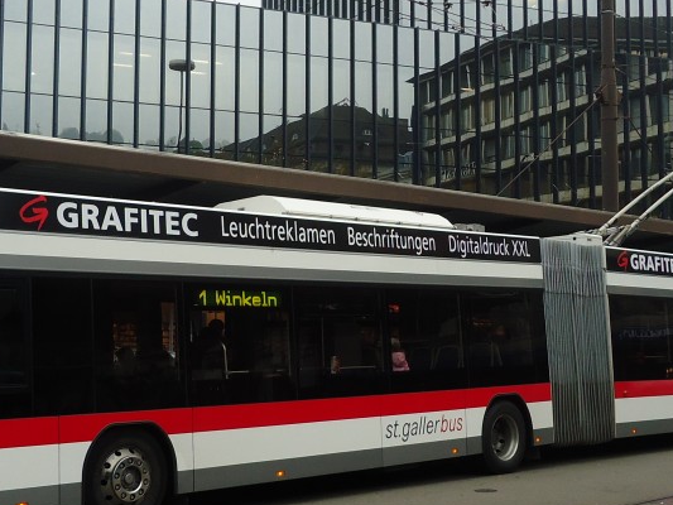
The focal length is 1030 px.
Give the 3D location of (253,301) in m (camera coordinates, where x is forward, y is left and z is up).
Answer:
(11.16, 0.91, -0.53)

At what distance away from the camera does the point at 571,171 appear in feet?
194

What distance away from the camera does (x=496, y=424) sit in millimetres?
14181

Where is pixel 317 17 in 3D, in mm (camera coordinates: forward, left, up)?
(49100, 929, 11299)

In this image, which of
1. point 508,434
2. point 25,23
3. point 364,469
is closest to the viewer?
point 364,469

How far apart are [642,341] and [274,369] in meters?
7.74

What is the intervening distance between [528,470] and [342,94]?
37107 mm

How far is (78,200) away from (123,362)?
1631 mm

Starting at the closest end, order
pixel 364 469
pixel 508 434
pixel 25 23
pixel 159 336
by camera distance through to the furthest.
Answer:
pixel 159 336 < pixel 364 469 < pixel 508 434 < pixel 25 23

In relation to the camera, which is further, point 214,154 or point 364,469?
point 214,154

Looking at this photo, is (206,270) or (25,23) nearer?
(206,270)

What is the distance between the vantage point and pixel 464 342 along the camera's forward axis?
13.6 metres

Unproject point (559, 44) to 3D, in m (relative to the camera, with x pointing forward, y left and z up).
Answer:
(61.33, -13.20, 12.33)

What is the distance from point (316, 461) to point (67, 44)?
119 feet

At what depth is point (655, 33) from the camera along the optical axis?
201 ft

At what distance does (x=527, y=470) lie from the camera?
1462 centimetres

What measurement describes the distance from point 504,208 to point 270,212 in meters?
9.00

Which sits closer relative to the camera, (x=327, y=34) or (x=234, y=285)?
(x=234, y=285)

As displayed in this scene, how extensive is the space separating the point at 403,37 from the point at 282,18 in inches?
265

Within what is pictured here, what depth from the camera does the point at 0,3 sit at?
42.9m

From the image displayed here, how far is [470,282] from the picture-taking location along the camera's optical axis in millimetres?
13868

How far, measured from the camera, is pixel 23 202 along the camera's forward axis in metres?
9.43

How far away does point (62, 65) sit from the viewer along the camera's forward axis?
144 feet
